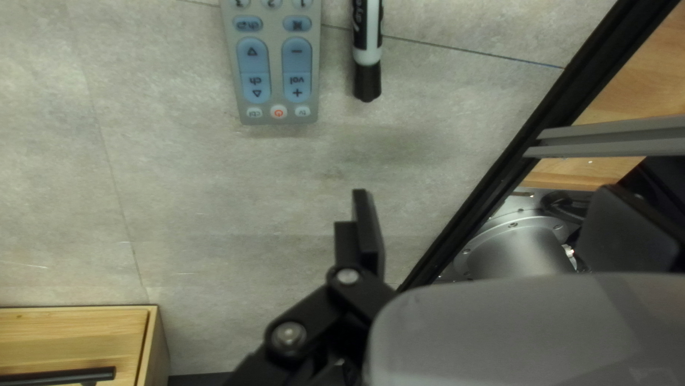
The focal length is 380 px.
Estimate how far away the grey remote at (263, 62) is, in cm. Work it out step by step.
Actual span ~ 4.6 cm
Edges: (230, 62), (319, 62)
Span in pixels = 319 - 230 = 89 px
Distance from the camera = focal length * actual span / span in pixels = 380 * 4.6 / 89 = 19.6 cm
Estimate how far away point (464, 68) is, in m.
0.24
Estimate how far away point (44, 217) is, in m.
0.30
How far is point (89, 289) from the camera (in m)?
0.40
